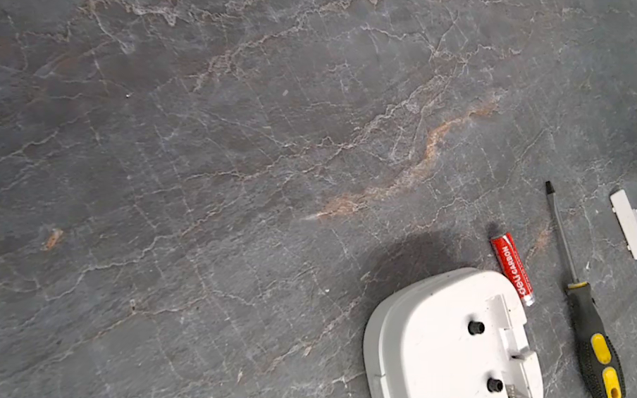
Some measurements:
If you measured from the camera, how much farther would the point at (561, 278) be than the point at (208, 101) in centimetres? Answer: 8.3 cm.
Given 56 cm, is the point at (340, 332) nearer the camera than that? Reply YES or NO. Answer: YES.
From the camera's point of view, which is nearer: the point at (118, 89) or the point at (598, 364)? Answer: The point at (118, 89).
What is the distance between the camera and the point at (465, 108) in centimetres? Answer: 31.8 cm.
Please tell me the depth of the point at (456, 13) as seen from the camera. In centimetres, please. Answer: 33.2 cm.
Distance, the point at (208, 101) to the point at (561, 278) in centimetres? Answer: 26.8 cm.
